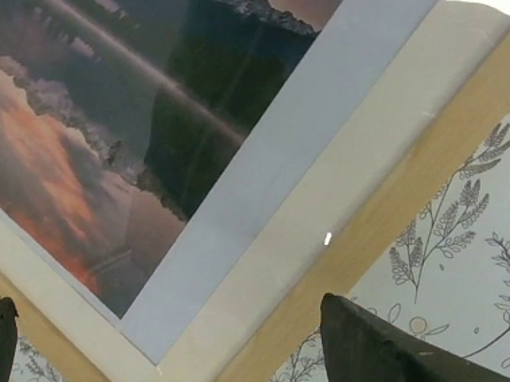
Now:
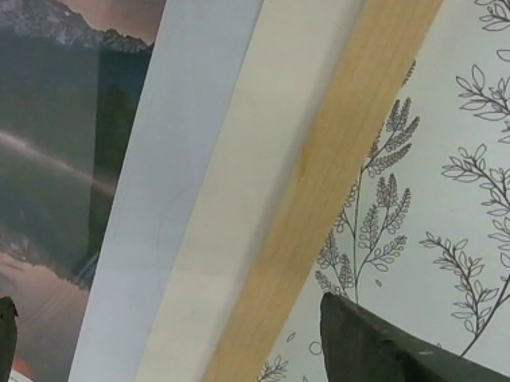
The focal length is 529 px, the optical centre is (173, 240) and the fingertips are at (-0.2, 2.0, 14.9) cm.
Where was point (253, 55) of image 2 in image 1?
[398, 61]
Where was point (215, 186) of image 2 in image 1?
[331, 158]
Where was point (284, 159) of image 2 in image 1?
[394, 150]
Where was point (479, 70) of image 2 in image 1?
out of view
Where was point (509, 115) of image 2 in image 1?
out of view
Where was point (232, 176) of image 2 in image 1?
[346, 153]
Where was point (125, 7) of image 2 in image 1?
out of view
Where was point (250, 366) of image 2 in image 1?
[313, 316]
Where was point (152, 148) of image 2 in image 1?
[287, 115]
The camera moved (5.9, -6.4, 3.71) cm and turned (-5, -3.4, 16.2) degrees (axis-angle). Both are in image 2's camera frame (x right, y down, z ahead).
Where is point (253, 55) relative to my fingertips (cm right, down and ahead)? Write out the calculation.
Match in image 1: (398, 61)
Lens distortion: small
Without the rotation = (398, 61) rotated by (5, 3.4, -16.2) degrees = (375, -62)
Disparity in x = 375 − 253 = 122 px
Pixels from centre = 375 − 173 = 202 px
Depth = (focal length × move right − pixels from centre × move ahead) / disparity = (529 × 5.9 − 202 × 3.71) / 122 = (3121.1 − 749.42) / 122 = 2371.68 / 122 = 19.4 cm
Right of the camera = (x − centre x) × depth / focal length = (253 − 173) × 19.4 / 529 = 2.9 cm
Down from the camera = (y − centre y) × depth / focal length = (55 − 240) × 19.4 / 529 = -6.8 cm
Offset = (right, down, depth) − fingertips = (2.9, -6.8, 19.4) − (-0.2, 2.0, 14.9) = (3.1, -8.8, 4.5) cm
Is that point where the fingertips would close? no
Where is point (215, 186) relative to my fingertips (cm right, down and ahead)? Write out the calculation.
Match in image 1: (331, 158)
Lens distortion: small
Without the rotation = (331, 158) rotated by (5, 3.4, -16.2) degrees = (332, 61)
Disparity in y = 61 − 186 = -125 px
Pixels from centre = 61 − 240 = -179 px
Depth = (focal length × move down − pixels from centre × move ahead) / disparity = (529 × (-6.4) − (-179) × 3.71) / (-125) = (-3385.6 − (-664.09)) / (-125) = -2721.51 / (-125) = 21.8 cm
Right of the camera = (x − centre x) × depth / focal length = (215 − 173) × 21.8 / 529 = 1.7 cm
Down from the camera = (y − centre y) × depth / focal length = (186 − 240) × 21.8 / 529 = -2.2 cm
Offset = (right, down, depth) − fingertips = (1.7, -2.2, 21.8) − (-0.2, 2.0, 14.9) = (1.9, -4.2, 6.9) cm
Is that point where the fingertips would close? no
